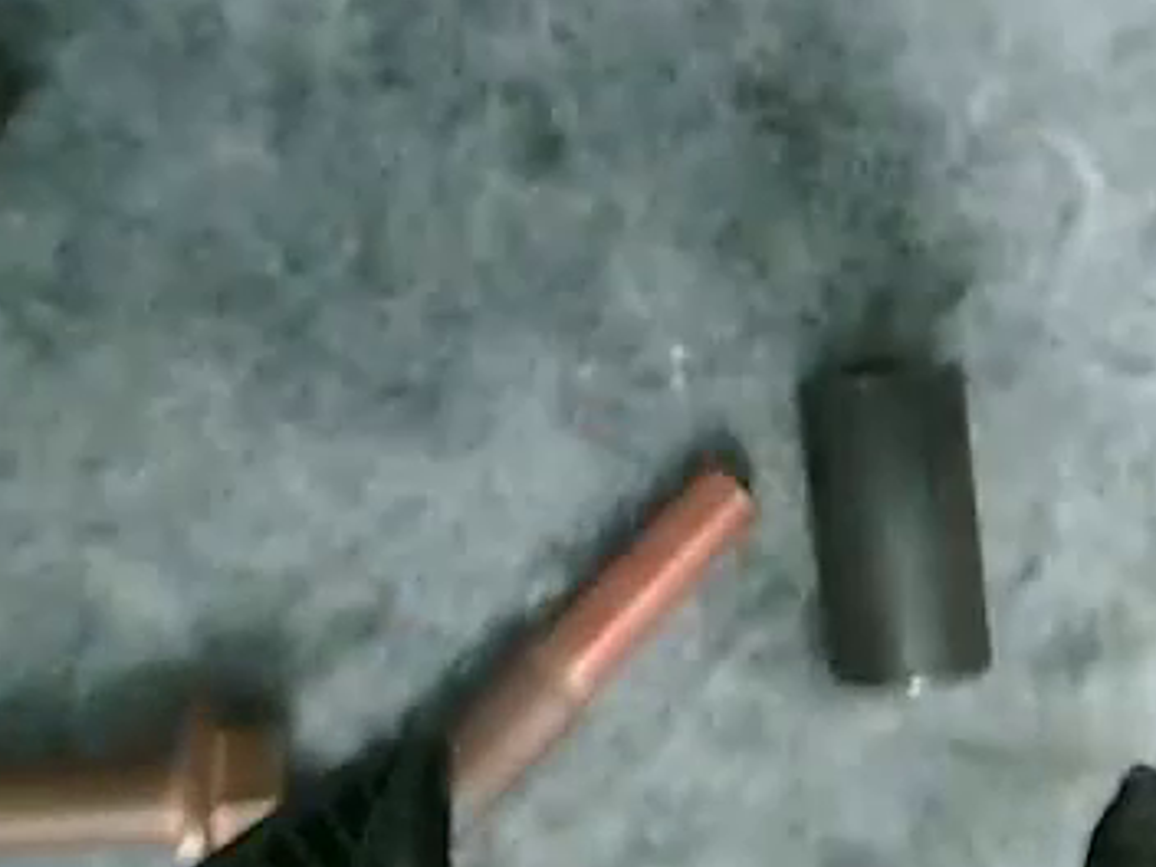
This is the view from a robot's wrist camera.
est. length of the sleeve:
0.036 meters
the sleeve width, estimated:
0.018 meters
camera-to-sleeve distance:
0.158 meters
